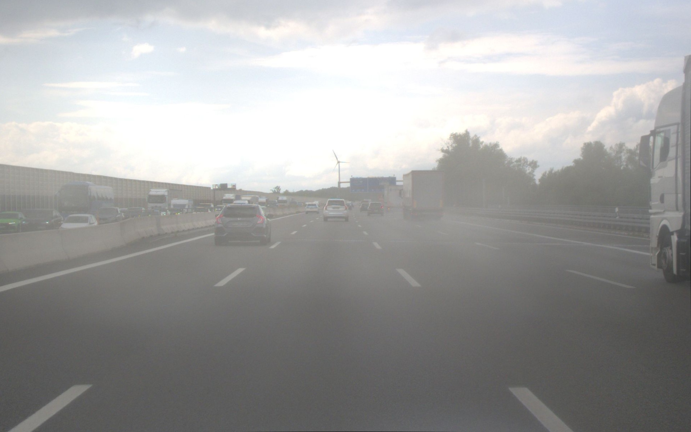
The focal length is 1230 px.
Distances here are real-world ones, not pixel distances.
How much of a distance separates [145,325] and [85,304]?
356cm

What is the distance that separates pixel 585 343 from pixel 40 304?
29.0 ft

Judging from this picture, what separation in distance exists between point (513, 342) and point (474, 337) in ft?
2.27

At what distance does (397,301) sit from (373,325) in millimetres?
3831

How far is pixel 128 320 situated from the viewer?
16.1m

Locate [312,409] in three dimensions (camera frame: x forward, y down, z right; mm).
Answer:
(9276, 1476, -230)

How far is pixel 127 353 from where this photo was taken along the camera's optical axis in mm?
12469

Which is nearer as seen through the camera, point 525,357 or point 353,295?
point 525,357

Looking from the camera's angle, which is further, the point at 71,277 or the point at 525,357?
the point at 71,277

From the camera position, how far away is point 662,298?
785 inches

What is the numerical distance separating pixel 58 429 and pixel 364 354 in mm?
4864

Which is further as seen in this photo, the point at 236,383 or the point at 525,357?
the point at 525,357

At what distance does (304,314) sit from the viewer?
665 inches

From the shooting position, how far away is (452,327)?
50.1ft

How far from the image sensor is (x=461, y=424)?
8.63m

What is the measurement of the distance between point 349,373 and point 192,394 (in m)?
1.73

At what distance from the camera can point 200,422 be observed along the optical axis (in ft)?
28.5

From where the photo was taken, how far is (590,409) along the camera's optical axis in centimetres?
920

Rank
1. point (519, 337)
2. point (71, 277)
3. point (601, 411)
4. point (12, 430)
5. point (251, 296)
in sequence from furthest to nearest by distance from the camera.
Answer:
point (71, 277), point (251, 296), point (519, 337), point (601, 411), point (12, 430)

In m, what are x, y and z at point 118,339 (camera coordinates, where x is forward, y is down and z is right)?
(13.93, 1.43, -2.54)

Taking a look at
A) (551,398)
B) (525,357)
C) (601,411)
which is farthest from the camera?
(525,357)

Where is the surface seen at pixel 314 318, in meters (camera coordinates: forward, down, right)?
(16.33, 1.41, -0.39)

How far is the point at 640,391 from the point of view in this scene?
10134 millimetres
